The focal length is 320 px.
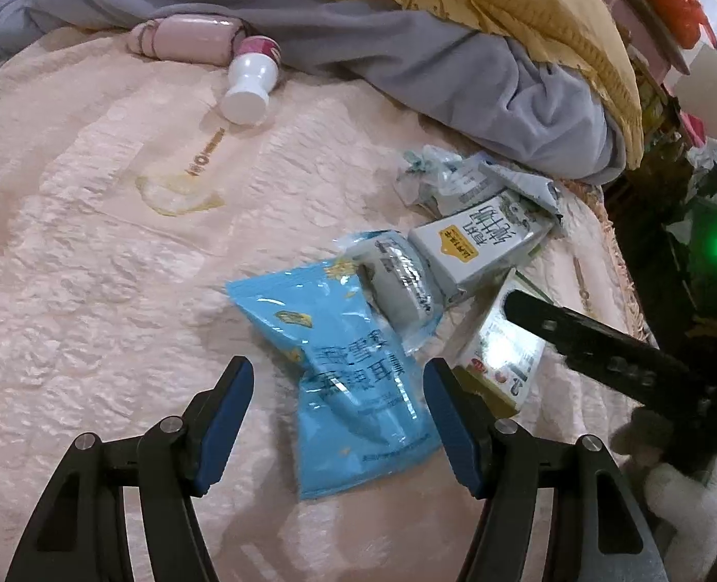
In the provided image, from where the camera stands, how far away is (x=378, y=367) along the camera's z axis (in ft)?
0.491

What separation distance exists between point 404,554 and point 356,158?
28.6 cm

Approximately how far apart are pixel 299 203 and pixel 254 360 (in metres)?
0.117

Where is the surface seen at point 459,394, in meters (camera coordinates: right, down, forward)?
(0.032, 0.033, 0.093)

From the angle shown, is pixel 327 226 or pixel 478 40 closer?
pixel 327 226

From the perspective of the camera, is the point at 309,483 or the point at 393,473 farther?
the point at 393,473

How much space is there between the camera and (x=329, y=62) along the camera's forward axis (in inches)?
11.16

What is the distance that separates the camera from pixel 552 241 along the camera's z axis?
0.952ft

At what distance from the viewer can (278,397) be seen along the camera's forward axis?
14.9cm

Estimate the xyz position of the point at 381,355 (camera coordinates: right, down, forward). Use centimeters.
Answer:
(1.2, 3.2, 15.5)

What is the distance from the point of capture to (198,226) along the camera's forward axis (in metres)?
0.181

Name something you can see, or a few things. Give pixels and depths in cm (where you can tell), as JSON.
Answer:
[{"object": "pink bedspread", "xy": [59, 286]}, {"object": "grey round wrapper", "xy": [402, 280], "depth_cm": 17.7}, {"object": "small white bottle", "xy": [250, 79], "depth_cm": 21.7}, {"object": "blue snack pouch", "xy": [342, 362], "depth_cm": 14.5}]

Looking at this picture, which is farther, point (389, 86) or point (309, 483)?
point (389, 86)

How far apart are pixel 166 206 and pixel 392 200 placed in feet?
0.564

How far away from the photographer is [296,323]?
5.88 inches

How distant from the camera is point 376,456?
0.128 m

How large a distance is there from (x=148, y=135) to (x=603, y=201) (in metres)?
0.590

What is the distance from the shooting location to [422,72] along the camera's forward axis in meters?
0.271
